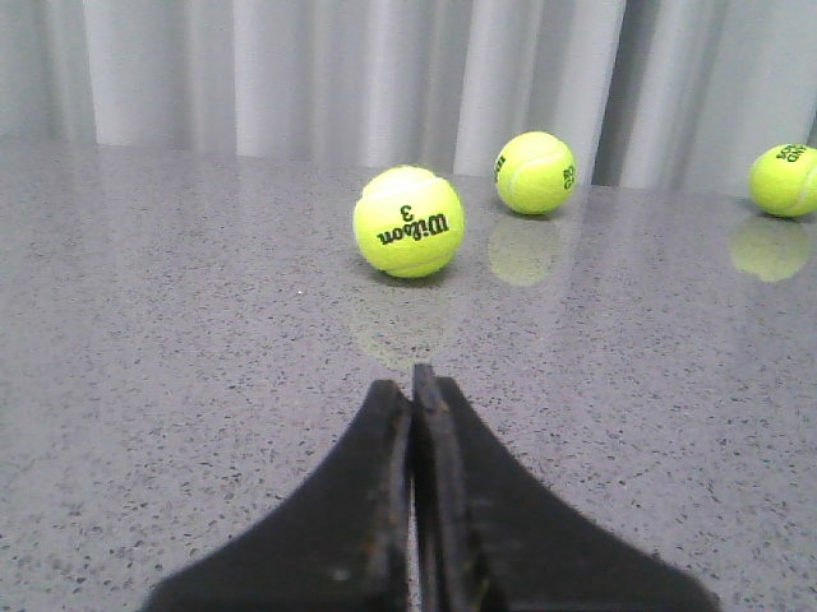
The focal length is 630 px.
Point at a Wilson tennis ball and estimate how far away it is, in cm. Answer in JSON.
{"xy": [784, 172], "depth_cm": 53.3}
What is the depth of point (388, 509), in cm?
7.0
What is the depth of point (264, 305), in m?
0.34
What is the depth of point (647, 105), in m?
0.61
